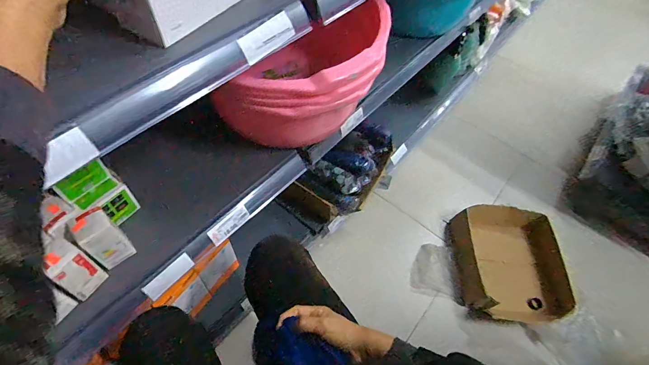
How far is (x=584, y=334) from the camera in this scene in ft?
3.298

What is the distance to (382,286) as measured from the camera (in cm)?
119.1

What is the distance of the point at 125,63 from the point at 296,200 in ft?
2.225

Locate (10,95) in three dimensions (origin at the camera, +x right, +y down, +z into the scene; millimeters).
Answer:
(-208, -57, 232)

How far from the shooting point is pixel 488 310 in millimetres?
1082

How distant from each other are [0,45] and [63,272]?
1.324ft

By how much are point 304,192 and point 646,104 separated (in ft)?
4.361

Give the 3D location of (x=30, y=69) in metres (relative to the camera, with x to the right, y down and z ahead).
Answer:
(-0.208, -0.080, 0.248)

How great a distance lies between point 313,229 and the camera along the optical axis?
105.8cm

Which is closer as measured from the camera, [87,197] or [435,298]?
[87,197]

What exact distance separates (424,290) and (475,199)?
412 mm

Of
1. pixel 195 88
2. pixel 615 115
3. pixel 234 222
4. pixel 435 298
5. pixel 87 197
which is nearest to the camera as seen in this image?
pixel 195 88

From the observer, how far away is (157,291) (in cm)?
61.7

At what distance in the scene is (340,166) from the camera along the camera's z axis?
39.54 inches

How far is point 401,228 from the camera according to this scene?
1.197 meters

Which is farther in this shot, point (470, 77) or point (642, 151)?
point (470, 77)

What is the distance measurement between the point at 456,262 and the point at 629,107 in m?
0.975

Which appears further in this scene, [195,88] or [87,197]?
[87,197]

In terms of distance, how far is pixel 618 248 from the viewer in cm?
130.0

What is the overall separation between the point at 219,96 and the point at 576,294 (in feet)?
4.014

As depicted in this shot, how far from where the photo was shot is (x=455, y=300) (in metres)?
1.117

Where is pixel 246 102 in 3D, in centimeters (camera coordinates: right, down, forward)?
(-13.9, -14.2, 62.5)

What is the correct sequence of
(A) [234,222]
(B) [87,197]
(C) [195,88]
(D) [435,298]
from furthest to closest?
(D) [435,298], (A) [234,222], (B) [87,197], (C) [195,88]
